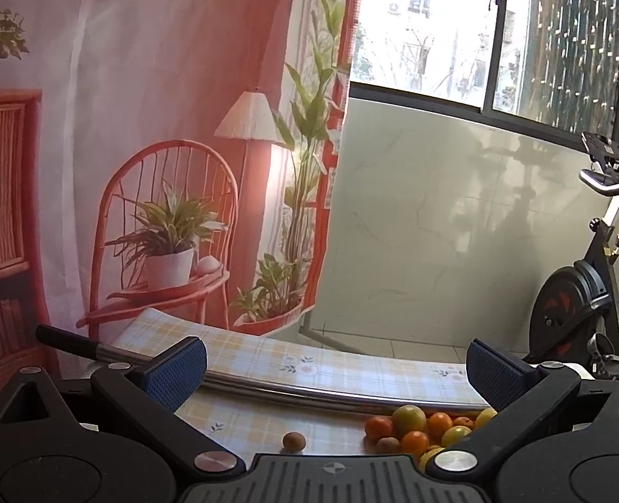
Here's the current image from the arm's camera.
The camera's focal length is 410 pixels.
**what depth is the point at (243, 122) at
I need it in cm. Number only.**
96.7

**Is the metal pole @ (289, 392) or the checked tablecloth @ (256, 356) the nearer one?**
metal pole

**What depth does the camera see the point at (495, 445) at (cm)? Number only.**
6.2

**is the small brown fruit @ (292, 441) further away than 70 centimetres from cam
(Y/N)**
N

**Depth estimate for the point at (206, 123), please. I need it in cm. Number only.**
86.9

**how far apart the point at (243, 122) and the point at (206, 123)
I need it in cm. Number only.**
12.3

